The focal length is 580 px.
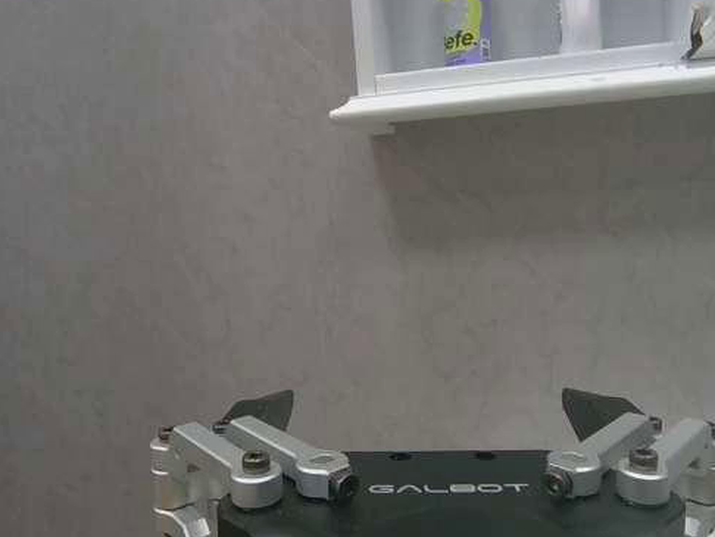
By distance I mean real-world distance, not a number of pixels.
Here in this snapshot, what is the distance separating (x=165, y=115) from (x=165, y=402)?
0.345 m

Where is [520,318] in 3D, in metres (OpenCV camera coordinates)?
(0.170, 0.052, 0.598)

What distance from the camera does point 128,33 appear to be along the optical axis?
674mm

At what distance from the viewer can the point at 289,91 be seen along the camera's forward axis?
631 mm

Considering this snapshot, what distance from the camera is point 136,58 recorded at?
0.675 metres

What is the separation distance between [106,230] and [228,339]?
0.656 feet

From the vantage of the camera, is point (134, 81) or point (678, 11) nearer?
point (678, 11)

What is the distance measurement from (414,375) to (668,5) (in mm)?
436

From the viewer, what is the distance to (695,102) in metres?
0.523

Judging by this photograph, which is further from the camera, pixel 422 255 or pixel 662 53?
pixel 422 255

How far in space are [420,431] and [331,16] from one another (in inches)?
18.08

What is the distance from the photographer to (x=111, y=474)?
2.516 ft

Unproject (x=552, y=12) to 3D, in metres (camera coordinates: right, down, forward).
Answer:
(0.188, -0.248, 0.544)

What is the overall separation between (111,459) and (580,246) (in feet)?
2.082

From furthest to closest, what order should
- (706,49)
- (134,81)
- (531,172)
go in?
(134,81) → (531,172) → (706,49)

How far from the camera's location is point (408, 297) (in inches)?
24.72

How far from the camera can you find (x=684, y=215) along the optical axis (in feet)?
1.769

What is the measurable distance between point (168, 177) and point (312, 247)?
19.1 cm

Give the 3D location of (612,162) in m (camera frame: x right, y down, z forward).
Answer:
(0.251, -0.104, 0.551)

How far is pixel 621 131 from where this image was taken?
0.545 m

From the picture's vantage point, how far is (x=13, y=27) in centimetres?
71.5

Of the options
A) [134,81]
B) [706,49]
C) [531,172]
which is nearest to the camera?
[706,49]

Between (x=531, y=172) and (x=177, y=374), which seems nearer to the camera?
(x=531, y=172)
